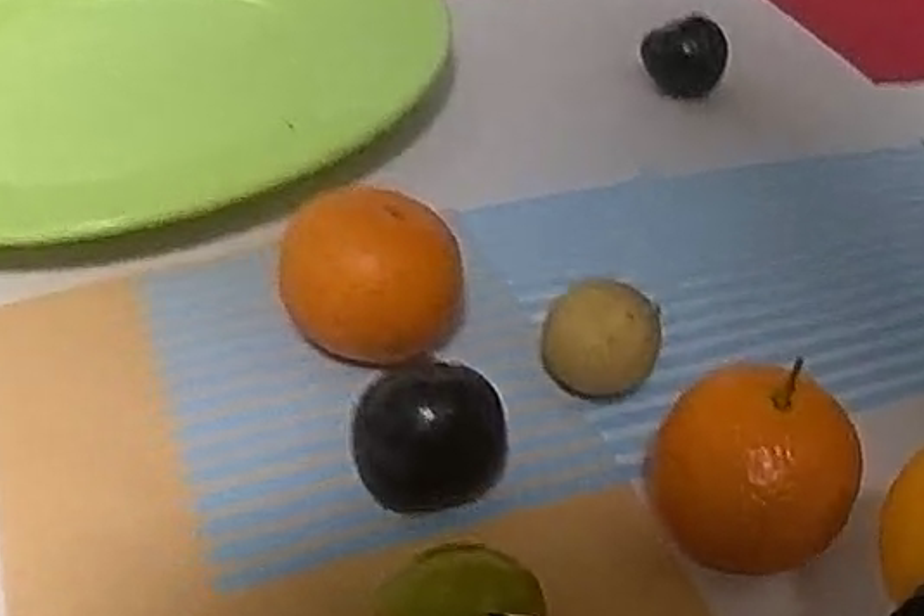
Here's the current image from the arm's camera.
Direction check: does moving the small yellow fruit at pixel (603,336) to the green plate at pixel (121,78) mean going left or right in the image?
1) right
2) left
2
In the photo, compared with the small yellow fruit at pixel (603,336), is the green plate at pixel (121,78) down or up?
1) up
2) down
1
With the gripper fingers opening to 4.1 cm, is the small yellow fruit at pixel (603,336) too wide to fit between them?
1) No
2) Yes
1
